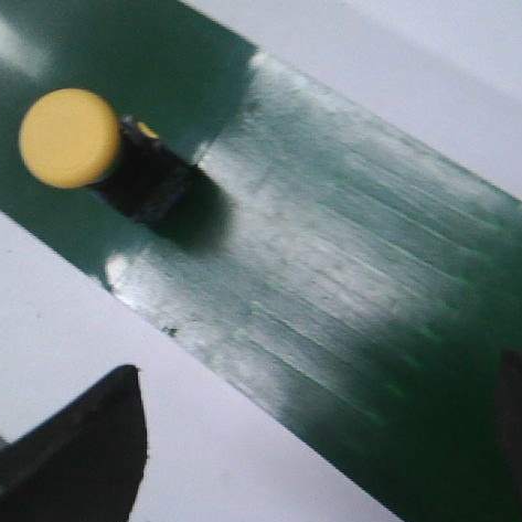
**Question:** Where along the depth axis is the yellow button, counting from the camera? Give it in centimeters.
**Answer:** 17.4

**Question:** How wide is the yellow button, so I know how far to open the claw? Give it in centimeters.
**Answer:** 3.2

